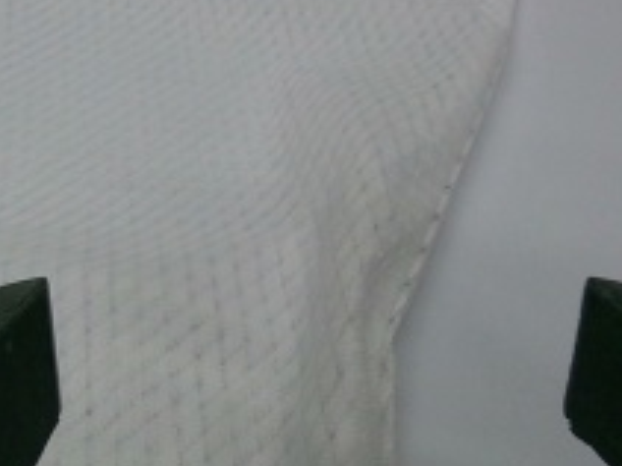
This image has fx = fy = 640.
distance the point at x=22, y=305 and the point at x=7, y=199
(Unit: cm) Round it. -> about 11 cm
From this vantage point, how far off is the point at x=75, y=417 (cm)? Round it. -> about 14 cm
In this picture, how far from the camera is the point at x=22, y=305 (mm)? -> about 83 mm
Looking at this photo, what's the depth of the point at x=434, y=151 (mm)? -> about 205 mm
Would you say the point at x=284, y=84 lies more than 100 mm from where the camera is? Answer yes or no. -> yes
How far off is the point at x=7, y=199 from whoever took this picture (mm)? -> about 181 mm
